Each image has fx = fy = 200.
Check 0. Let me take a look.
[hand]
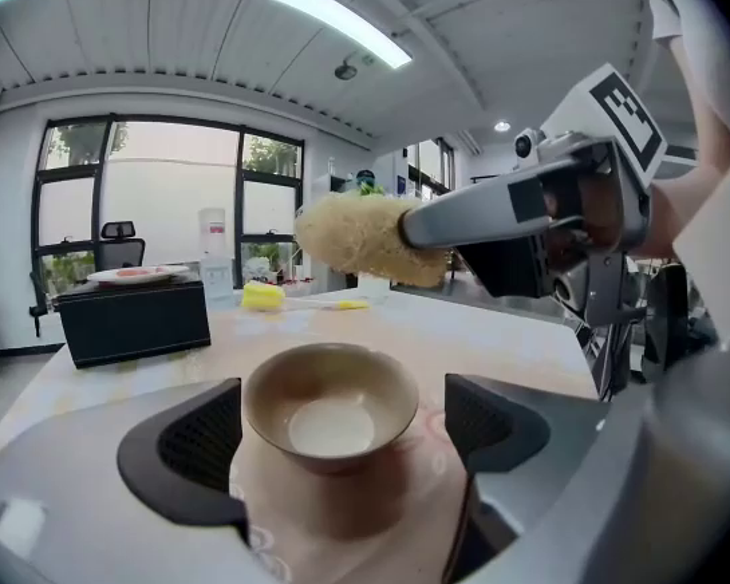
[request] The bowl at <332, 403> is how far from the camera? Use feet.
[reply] About 0.6 feet.
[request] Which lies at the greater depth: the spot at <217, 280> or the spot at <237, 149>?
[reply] The spot at <237, 149>.
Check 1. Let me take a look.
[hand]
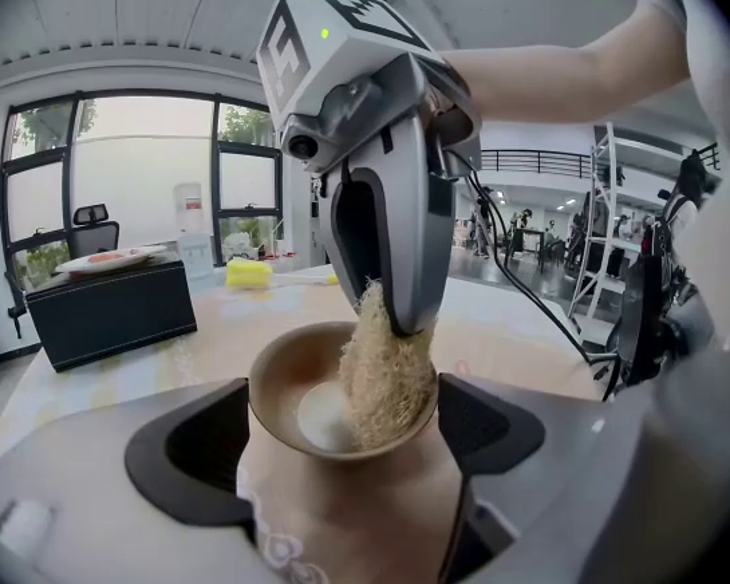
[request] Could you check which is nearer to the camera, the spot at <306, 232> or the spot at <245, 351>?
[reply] The spot at <245, 351>.
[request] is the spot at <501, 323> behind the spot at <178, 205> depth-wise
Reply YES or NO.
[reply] NO.
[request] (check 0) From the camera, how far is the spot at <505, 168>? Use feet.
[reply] About 20.5 feet.
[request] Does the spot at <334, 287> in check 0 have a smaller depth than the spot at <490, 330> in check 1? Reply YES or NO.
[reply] NO.
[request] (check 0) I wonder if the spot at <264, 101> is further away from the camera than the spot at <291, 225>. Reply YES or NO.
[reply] NO.
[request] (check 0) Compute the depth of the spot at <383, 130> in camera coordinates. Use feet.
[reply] About 9.4 feet.
